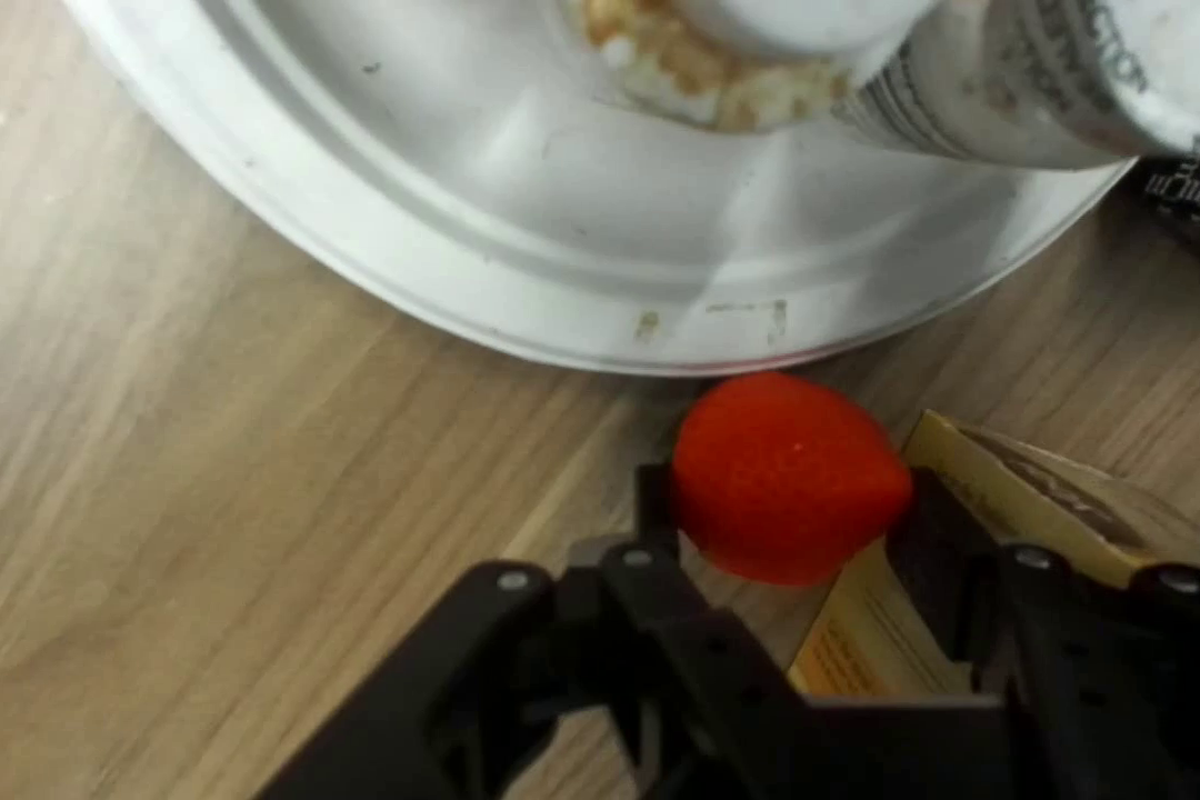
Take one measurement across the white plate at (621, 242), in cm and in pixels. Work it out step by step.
Actual size ≈ 15.2 cm
Edges: (110, 61), (960, 300)
Size in pixels = √((960 − 110)² + (300 − 61)²) = 883 px
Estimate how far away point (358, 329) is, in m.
0.164
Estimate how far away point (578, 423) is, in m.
0.181
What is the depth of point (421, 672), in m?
0.097
